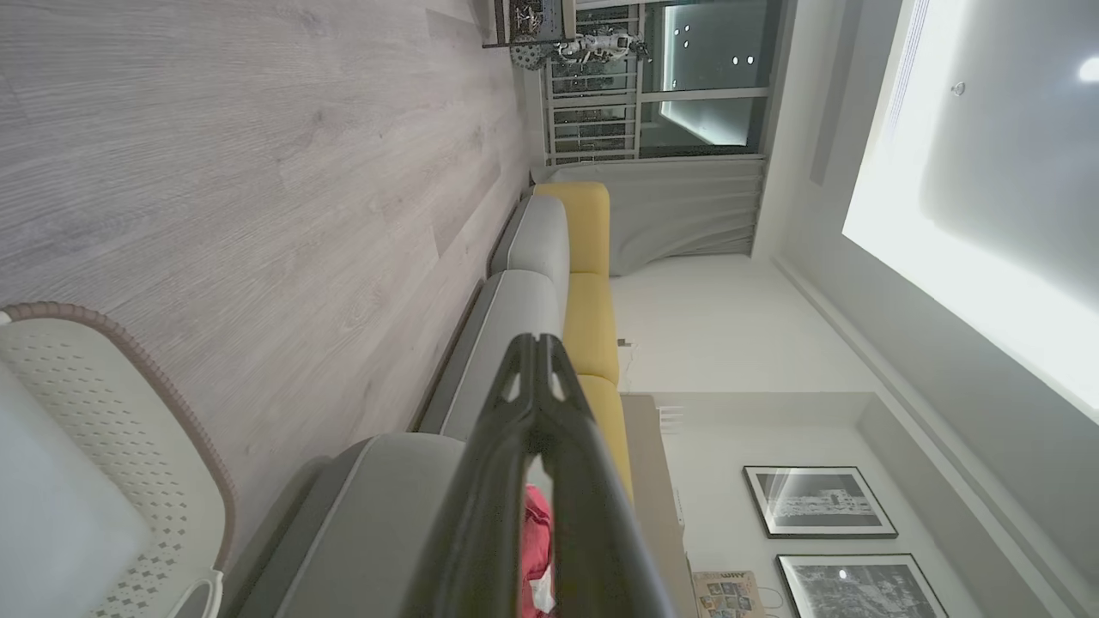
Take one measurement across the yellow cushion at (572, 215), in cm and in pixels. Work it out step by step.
True span ≈ 66.9 cm
Endpoints: (572, 183), (572, 271)
Span in the image = 271 - 183 = 88 px
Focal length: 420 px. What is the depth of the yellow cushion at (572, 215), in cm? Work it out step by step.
Depth = focal length · true span / span in the image = 420 · 66.9 / 88 = 319.3 cm
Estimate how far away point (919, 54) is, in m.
2.548
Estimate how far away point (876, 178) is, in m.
2.852
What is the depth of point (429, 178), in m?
1.382
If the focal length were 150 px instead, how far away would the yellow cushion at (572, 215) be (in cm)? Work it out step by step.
Depth = focal length · true span / span in the image = 150 · 66.9 / 88 = 114.0 cm
